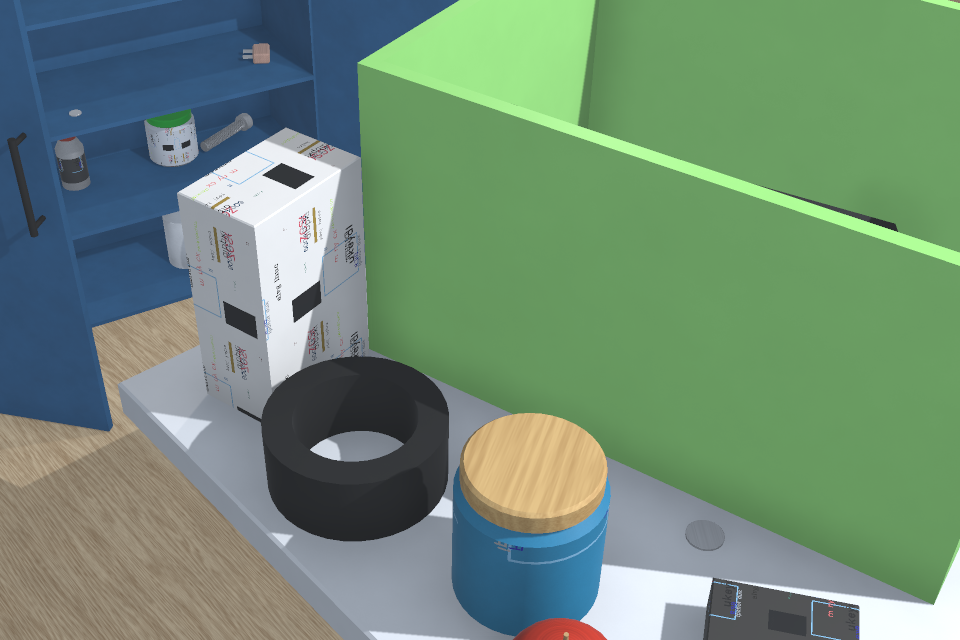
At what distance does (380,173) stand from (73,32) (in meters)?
1.556

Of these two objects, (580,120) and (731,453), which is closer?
(731,453)

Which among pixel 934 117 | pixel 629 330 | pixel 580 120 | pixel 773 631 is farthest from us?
pixel 580 120

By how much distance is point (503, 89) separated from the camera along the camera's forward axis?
2.879 ft

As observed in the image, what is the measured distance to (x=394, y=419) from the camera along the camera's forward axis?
2.589 ft

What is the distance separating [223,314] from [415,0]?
1302 mm

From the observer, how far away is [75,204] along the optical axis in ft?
7.098

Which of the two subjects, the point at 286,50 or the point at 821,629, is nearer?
the point at 821,629

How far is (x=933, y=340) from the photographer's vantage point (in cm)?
61.4

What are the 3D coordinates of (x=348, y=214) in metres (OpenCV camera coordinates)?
(-0.082, -0.066, 0.778)

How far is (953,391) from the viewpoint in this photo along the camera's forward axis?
2.044 ft

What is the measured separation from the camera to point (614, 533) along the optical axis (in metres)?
0.741

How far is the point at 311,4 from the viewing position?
207.6cm

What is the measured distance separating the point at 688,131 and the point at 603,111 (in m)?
0.076

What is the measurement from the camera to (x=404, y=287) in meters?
0.814

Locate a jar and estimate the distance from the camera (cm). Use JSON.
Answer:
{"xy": [529, 522], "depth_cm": 62.1}

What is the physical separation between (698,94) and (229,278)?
41.0 cm

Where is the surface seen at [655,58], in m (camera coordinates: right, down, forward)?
(0.136, -0.202, 0.958)

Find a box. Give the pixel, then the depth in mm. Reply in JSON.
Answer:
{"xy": [276, 265], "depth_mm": 734}
